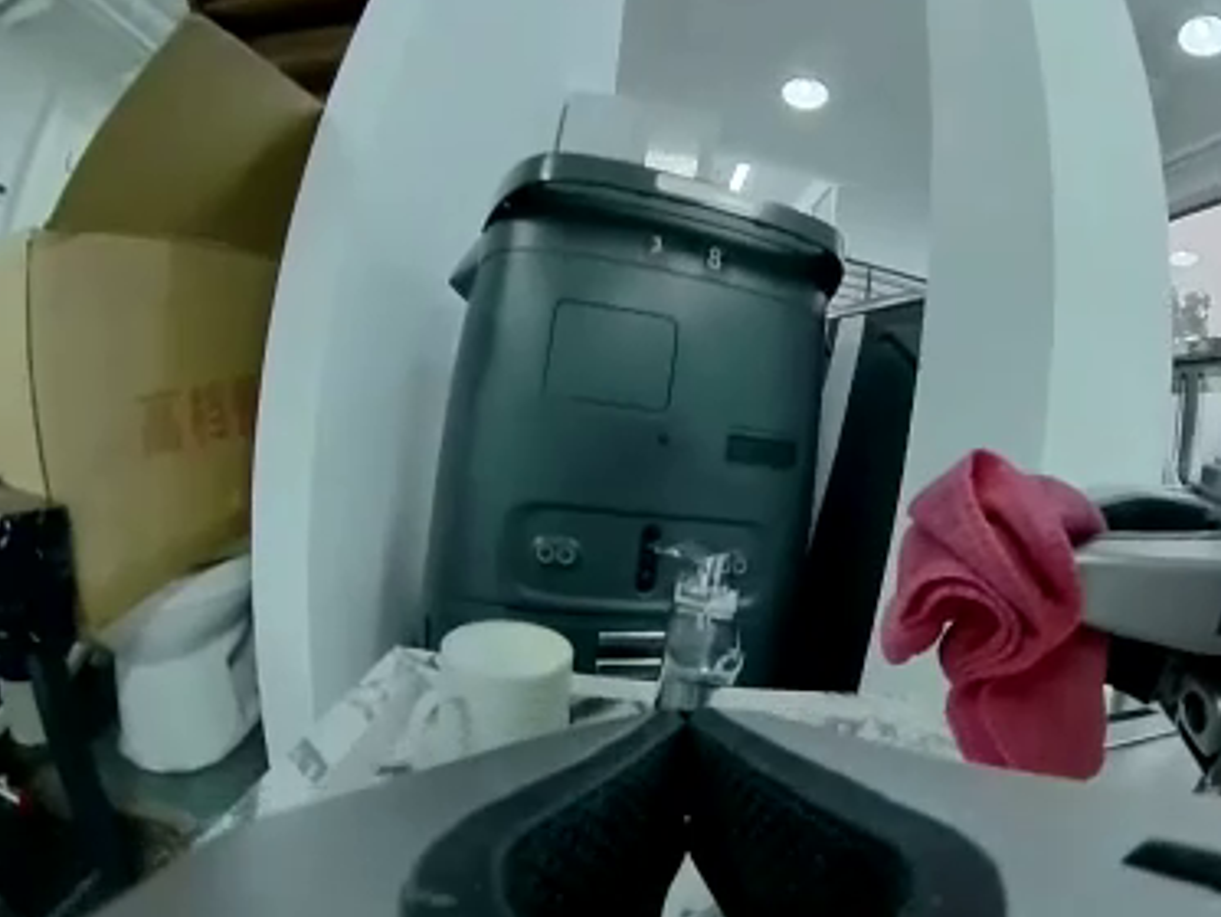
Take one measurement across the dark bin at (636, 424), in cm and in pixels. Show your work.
True size ≈ 51.4 cm
Opposite edges: (453, 381), (820, 427)
Size in the image = √((820 − 453)² + (427 − 381)²) = 370 px
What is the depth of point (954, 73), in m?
0.545
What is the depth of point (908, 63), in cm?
262.6
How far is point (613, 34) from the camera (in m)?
2.158
